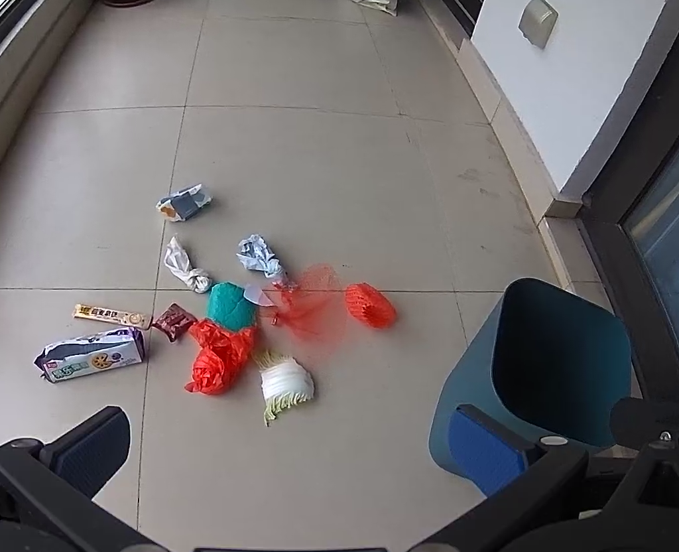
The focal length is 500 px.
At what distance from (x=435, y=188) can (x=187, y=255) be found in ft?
1.936

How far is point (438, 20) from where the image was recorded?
1.757m

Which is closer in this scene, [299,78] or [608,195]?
[608,195]

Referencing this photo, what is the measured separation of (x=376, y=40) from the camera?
5.218 feet

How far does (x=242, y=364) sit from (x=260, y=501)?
222mm

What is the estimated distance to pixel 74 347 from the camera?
73.9 centimetres

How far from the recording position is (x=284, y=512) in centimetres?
70.9

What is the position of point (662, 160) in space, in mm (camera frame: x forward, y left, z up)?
(862, -642, 234)

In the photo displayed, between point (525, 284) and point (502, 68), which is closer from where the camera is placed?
point (525, 284)

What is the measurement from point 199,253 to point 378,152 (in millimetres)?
516

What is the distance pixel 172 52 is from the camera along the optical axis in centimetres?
138.8

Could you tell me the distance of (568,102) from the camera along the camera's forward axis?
1.058m

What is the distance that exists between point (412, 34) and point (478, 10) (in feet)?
0.877

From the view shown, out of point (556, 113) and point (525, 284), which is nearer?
point (525, 284)

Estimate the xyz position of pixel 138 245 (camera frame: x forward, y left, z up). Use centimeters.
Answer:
(95.2, 38.9, 6.2)

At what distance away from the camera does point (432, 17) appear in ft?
5.848

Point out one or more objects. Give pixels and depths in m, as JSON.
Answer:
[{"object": "small dark wrapper", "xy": [176, 321], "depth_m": 0.854}, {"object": "small blue packet", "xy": [184, 201], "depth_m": 0.979}, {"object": "orange foam sleeve", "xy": [370, 305], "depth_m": 0.884}, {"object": "pale blue crumpled wrapper", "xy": [258, 257], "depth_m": 0.930}, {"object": "silver wrapper", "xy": [184, 264], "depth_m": 0.917}, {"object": "teal wad", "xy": [230, 307], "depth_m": 0.856}]

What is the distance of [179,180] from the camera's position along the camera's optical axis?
1070 millimetres
